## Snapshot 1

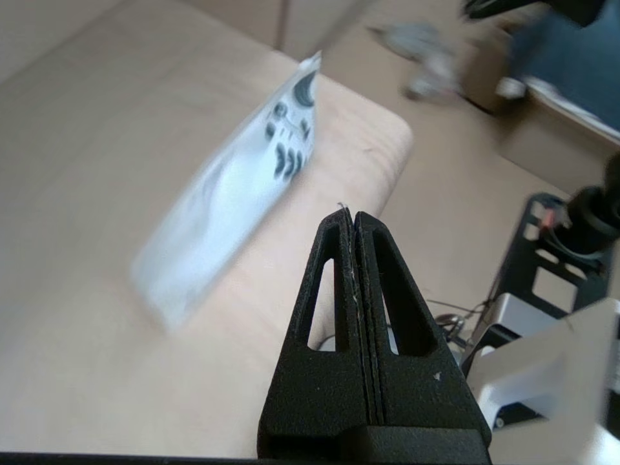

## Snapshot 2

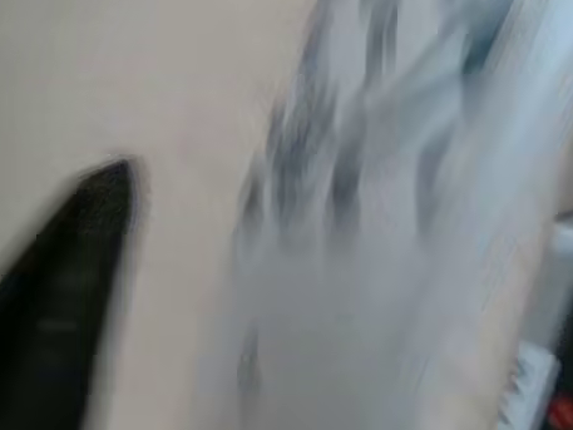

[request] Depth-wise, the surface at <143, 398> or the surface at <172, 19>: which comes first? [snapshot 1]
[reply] the surface at <143, 398>
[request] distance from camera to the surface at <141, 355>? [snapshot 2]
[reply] 10.1 inches
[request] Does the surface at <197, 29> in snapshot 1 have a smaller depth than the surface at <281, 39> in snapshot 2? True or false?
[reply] false
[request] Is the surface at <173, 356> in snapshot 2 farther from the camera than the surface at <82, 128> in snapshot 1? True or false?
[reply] false
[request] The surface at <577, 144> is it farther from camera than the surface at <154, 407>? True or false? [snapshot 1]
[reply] true
